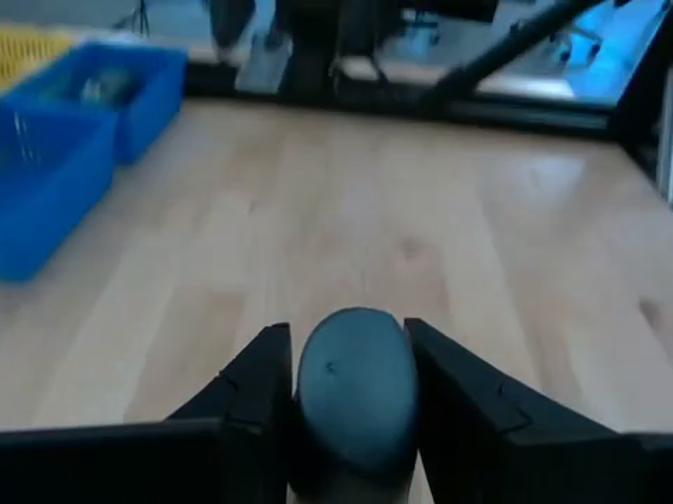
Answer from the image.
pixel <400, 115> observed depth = 52 cm
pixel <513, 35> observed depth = 47 cm
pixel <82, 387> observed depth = 24 cm
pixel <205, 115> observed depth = 48 cm
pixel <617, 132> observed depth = 53 cm
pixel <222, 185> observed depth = 39 cm
